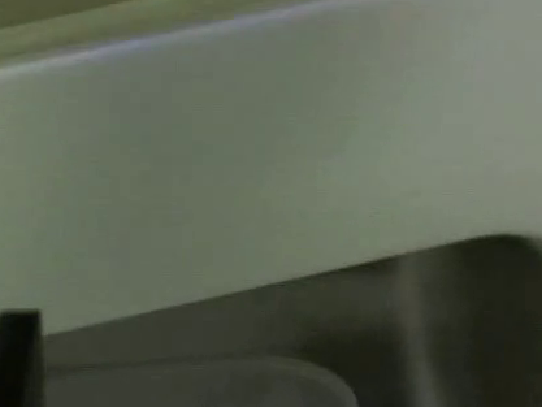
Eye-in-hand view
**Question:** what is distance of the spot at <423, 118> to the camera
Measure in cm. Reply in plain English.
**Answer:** Roughly 35.6 cm.

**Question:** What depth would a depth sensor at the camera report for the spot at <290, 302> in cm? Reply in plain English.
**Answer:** Roughly 51.5 cm from the viewpoint.

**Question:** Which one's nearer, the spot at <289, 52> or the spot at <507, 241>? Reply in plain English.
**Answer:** That's the spot at <289, 52>.

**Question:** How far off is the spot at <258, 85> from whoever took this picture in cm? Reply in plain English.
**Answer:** I'd estimate 33.9 cm.

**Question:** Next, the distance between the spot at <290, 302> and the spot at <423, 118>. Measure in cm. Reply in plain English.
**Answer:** Looks like 18.4 cm.

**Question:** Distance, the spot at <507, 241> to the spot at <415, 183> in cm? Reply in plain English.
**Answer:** My estimate is 10.7 cm.

